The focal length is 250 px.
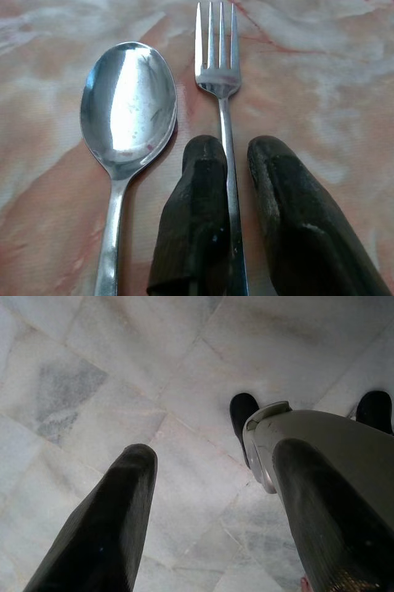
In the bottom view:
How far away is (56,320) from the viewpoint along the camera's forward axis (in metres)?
0.60

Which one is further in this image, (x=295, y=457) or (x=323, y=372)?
(x=323, y=372)

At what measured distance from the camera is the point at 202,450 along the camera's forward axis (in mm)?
629

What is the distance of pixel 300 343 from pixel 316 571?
58.1cm

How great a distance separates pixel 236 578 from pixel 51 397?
686 millimetres

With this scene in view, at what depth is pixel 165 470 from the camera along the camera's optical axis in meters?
0.65

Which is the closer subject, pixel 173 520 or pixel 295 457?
pixel 295 457

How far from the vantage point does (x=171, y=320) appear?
570mm

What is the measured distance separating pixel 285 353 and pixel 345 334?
131 millimetres

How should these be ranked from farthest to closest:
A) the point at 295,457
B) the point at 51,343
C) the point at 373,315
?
the point at 51,343
the point at 373,315
the point at 295,457

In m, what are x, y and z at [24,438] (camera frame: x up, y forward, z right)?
(0.012, 0.671, -0.463)

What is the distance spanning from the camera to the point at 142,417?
626 millimetres

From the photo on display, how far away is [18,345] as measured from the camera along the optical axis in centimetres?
61.8

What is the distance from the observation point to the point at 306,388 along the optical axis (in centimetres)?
57.6

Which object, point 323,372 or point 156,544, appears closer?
point 323,372

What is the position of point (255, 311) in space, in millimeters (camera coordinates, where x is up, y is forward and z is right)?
(287, 550, 125)

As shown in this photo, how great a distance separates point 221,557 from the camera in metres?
0.68

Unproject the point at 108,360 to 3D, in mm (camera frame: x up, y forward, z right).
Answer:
(198, 603, -215)

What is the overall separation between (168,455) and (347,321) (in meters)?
0.50

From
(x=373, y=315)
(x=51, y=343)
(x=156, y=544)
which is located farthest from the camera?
(x=156, y=544)

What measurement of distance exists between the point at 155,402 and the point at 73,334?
0.25 meters

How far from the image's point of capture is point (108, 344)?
59.5 centimetres

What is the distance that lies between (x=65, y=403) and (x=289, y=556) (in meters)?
0.70
